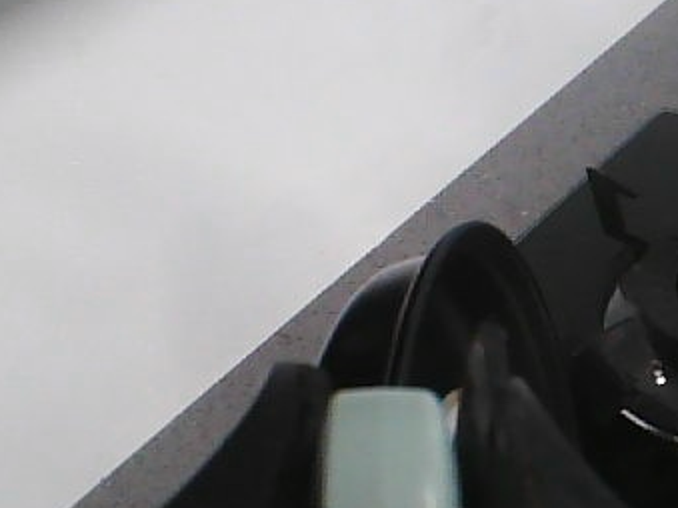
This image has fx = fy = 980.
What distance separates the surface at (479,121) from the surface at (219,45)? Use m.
0.235
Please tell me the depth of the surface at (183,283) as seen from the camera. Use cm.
61.9
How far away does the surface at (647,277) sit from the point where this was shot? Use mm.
524
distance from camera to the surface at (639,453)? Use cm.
47.7
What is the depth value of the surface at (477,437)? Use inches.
4.1
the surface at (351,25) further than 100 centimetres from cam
no
